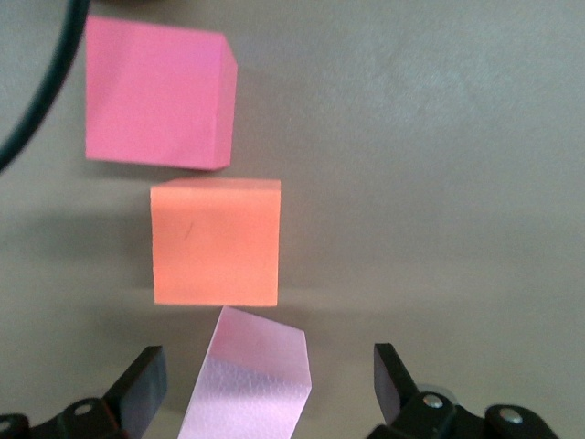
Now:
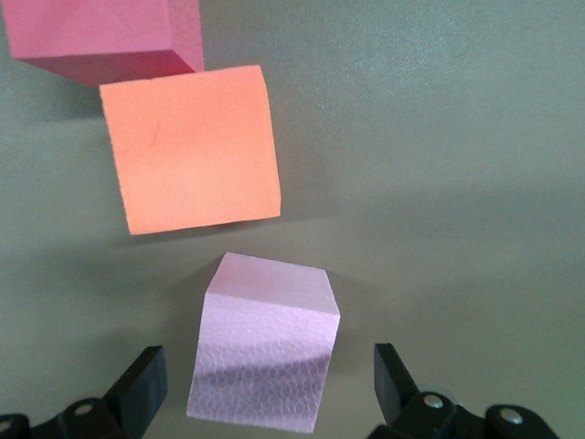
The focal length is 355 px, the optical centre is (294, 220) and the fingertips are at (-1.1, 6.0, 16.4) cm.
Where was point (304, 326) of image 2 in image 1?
[282, 391]
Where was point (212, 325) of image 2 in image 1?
[207, 381]
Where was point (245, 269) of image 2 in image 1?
[239, 329]
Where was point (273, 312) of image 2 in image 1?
[258, 378]
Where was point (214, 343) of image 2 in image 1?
[206, 395]
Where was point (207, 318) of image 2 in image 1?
[204, 375]
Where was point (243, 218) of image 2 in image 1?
[247, 303]
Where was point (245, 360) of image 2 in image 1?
[230, 412]
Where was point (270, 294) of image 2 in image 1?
[257, 361]
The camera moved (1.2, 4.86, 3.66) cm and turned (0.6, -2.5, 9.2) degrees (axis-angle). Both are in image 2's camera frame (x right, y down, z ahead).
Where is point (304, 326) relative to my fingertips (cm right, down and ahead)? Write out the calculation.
Same point in image 1: (282, 391)
Lens distortion: small
Without the rotation = (282, 391) rotated by (-0.6, 2.5, -9.2) degrees = (325, 394)
Disparity in y = 394 - 326 = 68 px
Pixels from centre = 394 - 220 = 174 px
Depth = (focal length * move down - pixels from centre * move ahead) / disparity = (355 * 4.86 - 174 * 3.66) / 68 = (1725.3 - 636.84) / 68 = 1088.46 / 68 = 16.0 cm
Right of the camera = (x - centre x) * depth / focal length = (304 - 294) * 16.0 / 355 = 0.5 cm
Down from the camera = (y - centre y) * depth / focal length = (326 - 220) * 16.0 / 355 = 4.8 cm
From the fingertips = (right, down, depth) - fingertips = (0.5, 4.8, 16.0) - (-1.1, 6.0, 16.4) = (1.6, -1.2, -0.4) cm
Would the fingertips close on that exact spot? maybe
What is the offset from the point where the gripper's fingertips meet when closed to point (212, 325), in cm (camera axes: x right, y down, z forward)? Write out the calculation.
Same point in image 1: (207, 381)
Lens distortion: small
Without the rotation = (207, 381) rotated by (-0.6, 2.5, -9.2) degrees = (250, 395)
Disparity in y = 395 - 325 = 70 px
Pixels from centre = 395 - 220 = 175 px
Depth = (focal length * move down - pixels from centre * move ahead) / disparity = (355 * 4.86 - 175 * 3.66) / 70 = (1725.3 - 640.5) / 70 = 1084.8 / 70 = 15.5 cm
Right of the camera = (x - centre x) * depth / focal length = (212 - 294) * 15.5 / 355 = -3.6 cm
Down from the camera = (y - centre y) * depth / focal length = (325 - 220) * 15.5 / 355 = 4.6 cm
From the fingertips = (right, down, depth) - fingertips = (-3.6, 4.6, 15.5) - (-1.1, 6.0, 16.4) = (-2.5, -1.4, -0.9) cm
Would the fingertips close on that exact spot? maybe
